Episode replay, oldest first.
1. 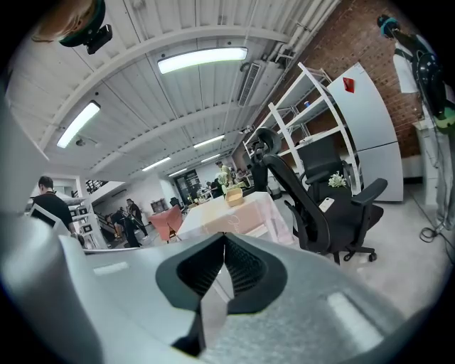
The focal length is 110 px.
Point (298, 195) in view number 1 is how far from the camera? Approximately 0.42m
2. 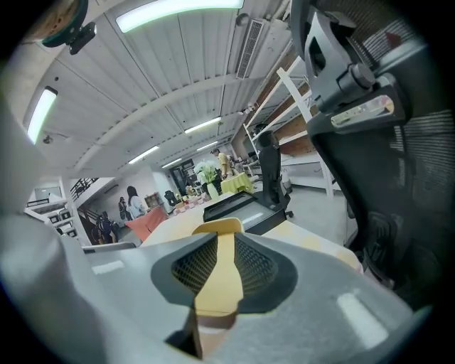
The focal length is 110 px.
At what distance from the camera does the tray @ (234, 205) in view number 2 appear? Approximately 0.44m
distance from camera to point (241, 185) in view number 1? Approximately 2.76m
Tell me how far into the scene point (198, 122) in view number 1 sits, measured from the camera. Approximately 3.00m
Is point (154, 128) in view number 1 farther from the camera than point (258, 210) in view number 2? Yes
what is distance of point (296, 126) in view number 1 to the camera Approximately 1.92m
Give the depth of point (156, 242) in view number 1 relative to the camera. Approximately 2.55m
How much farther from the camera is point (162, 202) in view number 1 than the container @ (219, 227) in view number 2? 4.43m
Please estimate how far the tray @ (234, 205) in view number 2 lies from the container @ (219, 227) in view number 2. Approximately 0.22m
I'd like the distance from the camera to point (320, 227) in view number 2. Approximately 0.88m
